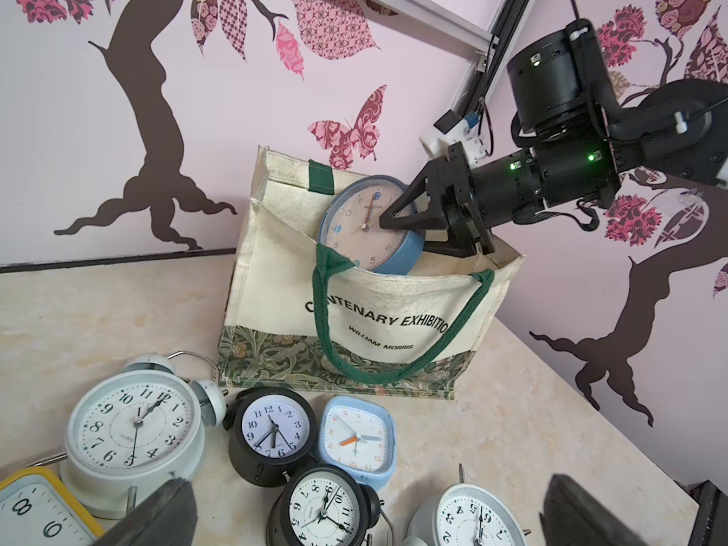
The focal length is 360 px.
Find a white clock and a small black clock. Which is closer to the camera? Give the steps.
White clock: pixel (136, 435), depth: about 32.0 cm
Small black clock: pixel (270, 421), depth: about 38.7 cm
Compare the depths: 32.0 < 38.7
Closer: white clock
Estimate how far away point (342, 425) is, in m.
0.425
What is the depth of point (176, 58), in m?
0.474
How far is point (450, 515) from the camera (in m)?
0.366
